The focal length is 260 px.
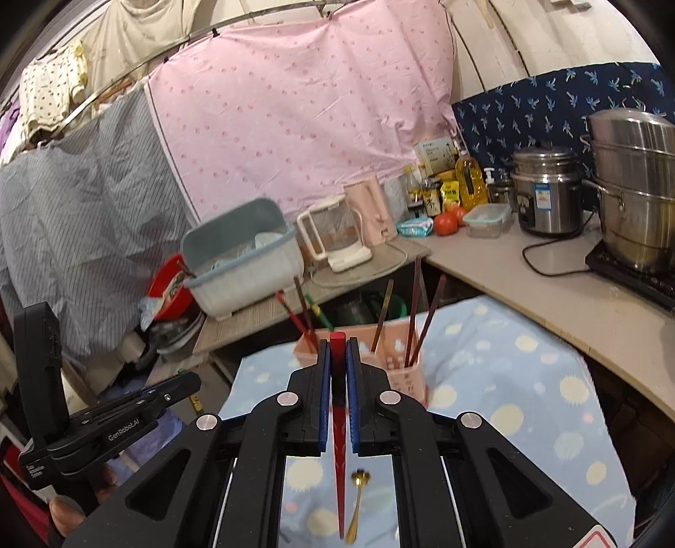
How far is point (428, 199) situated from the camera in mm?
1034

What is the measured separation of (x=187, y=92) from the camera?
2.287ft

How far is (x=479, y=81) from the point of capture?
0.82 m

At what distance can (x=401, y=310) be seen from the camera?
0.94 m

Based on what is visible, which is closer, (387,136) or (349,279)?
(349,279)

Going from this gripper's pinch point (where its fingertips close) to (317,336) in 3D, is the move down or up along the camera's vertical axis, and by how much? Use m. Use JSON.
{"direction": "down", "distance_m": 0.050}

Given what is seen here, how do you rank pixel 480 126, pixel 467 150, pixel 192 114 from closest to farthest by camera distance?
pixel 192 114
pixel 480 126
pixel 467 150

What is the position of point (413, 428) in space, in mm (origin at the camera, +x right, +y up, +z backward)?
(20, -40, -63)

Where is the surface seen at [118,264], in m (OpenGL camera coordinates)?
(-0.884, 0.076, -0.771)

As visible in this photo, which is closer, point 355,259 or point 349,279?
point 349,279

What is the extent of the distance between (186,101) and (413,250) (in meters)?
1.04

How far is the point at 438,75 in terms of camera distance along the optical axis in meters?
0.87

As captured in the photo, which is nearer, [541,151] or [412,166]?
[541,151]

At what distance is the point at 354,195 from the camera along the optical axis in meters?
0.87

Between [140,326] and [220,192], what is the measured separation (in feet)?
2.12

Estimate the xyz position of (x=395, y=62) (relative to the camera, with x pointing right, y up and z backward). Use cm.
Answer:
(24.8, 98.2, -83.1)

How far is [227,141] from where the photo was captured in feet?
2.72

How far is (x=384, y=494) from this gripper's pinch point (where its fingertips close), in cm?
28.6

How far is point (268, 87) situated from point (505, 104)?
3.096ft

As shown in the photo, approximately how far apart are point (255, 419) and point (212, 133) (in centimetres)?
106.6

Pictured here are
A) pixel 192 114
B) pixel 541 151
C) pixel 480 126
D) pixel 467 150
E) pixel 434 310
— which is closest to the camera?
pixel 434 310

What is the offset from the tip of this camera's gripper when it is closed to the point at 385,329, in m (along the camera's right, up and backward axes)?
(0.067, -0.030, -0.250)

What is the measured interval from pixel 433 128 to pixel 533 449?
129.7 cm

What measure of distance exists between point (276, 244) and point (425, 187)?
68.8 centimetres

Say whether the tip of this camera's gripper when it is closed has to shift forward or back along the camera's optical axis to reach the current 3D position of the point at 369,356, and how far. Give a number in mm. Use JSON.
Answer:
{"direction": "forward", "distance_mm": 201}

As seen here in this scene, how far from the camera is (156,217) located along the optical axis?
853 millimetres

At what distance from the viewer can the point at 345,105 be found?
2.977 feet
